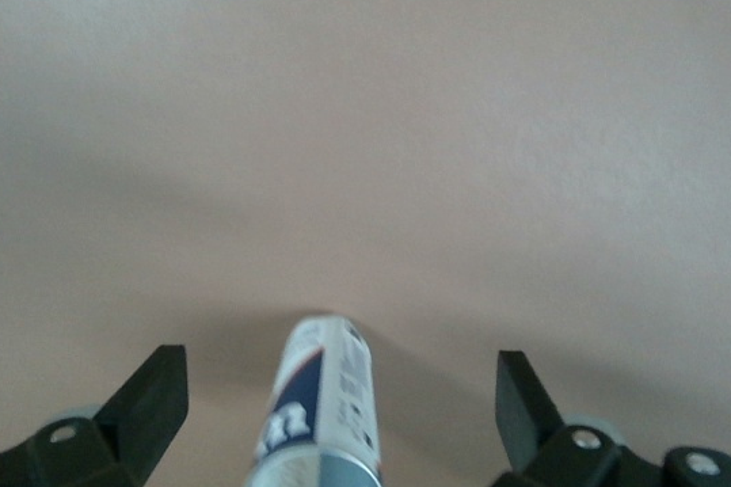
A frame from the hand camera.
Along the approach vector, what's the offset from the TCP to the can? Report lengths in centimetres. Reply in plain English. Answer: The can is 10.8 cm ahead.
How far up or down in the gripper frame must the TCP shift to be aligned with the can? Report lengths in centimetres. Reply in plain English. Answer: Approximately 9.2 cm down.
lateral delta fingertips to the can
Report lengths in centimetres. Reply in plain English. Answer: 2.0 cm left to line up with the can.
